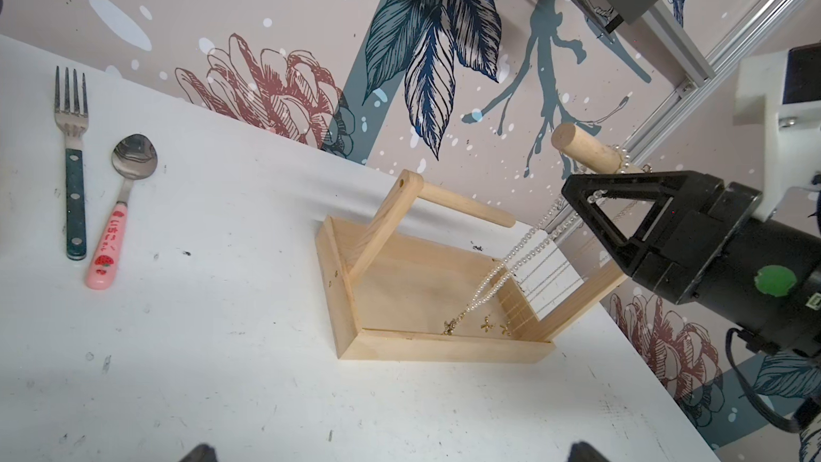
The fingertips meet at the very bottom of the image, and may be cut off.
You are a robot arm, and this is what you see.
To face the fork head-on, the hand should translate 308 mm to the left and 40 mm up.
Laterally, the spoon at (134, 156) lies away from the gripper tips by 244 mm to the left.
The left/right gap between the gripper fingers and the jewelry display stand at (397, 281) measures 10 mm to the right.
The along-axis distance from the fingertips to the jewelry display stand works out to 327 mm.
